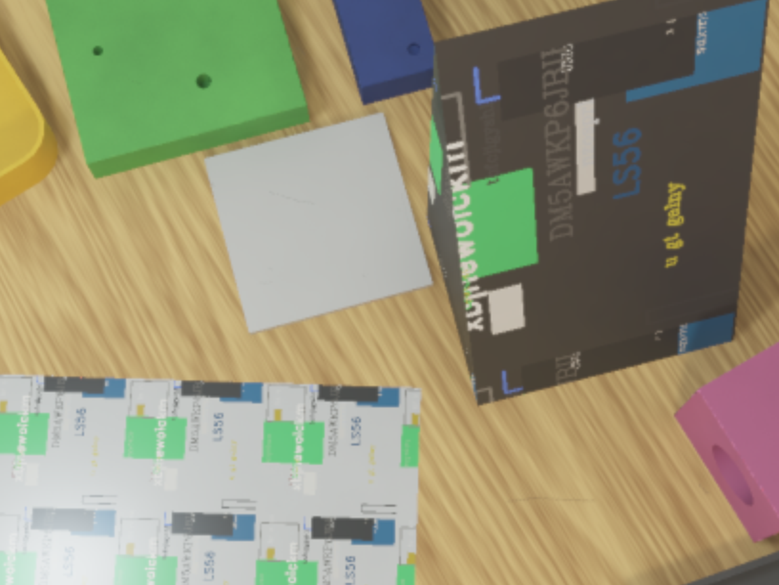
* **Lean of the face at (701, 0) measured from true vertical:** 25 degrees
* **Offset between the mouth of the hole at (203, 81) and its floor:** 9 millimeters
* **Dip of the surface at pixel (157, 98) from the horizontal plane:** 0 degrees
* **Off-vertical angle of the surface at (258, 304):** 90 degrees
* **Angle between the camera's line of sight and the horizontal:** 75 degrees
